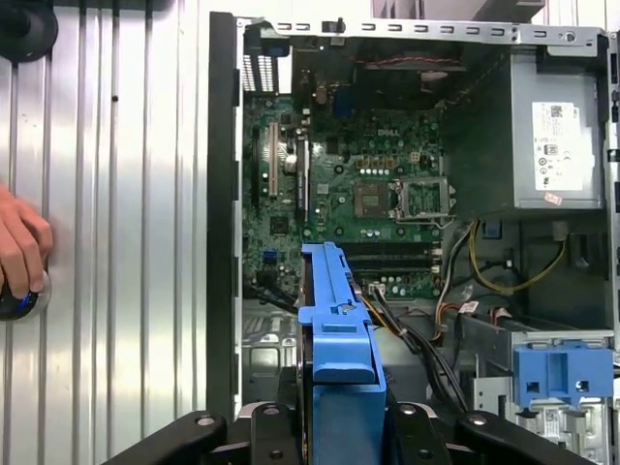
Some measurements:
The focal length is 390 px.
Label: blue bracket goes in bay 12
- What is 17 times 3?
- 51
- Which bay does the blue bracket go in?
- Bay 12
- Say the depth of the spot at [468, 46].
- about 12.7 inches
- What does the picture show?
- An open desktop computer case with a green Dell motherboard and a metal power supply, a blue plastic part in front of the camera, and a hand at the left edge.
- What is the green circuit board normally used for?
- It connects a computer's processor, memory and other parts so they can work together.
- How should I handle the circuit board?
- Ground yourself first and hold it by its edges, without touching the contacts.
